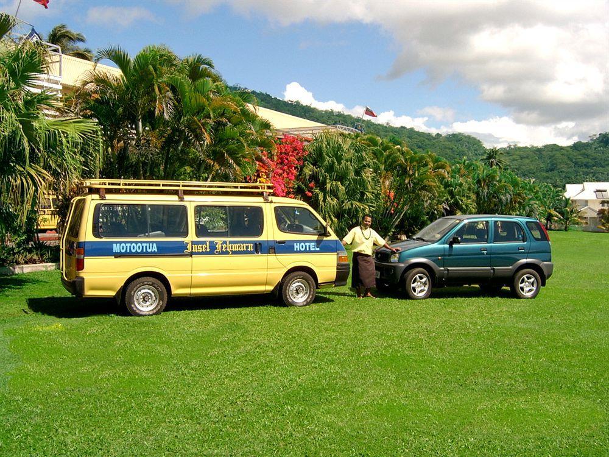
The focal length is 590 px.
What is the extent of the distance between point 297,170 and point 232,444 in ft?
61.9

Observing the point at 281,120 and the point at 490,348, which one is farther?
the point at 281,120

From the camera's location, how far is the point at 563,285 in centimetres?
1602

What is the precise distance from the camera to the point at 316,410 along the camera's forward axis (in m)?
5.65

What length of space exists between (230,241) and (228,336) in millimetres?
2464

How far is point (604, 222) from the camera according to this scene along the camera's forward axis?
70875mm

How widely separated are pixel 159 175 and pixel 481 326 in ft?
33.5

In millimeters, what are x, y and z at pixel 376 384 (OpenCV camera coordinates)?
(789, 1702, 6465)

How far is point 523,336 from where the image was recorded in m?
8.92

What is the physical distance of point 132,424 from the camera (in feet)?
17.2

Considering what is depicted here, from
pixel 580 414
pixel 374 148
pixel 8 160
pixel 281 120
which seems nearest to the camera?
pixel 580 414

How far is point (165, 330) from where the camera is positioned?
29.0 ft

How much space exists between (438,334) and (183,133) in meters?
9.33

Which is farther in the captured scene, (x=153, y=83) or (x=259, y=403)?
(x=153, y=83)

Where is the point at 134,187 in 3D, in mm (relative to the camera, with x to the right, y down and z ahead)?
(-2881, -698, 10039)

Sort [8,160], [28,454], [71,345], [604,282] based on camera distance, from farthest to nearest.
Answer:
[604,282]
[8,160]
[71,345]
[28,454]

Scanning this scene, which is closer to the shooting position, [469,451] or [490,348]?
[469,451]

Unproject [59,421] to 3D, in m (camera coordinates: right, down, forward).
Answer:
(-2.17, 1.71, 5.23)

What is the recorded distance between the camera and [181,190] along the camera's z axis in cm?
1038

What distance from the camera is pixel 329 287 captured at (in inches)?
514

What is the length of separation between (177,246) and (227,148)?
6117mm

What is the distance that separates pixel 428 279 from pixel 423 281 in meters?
0.12

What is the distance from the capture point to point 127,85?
14445 mm
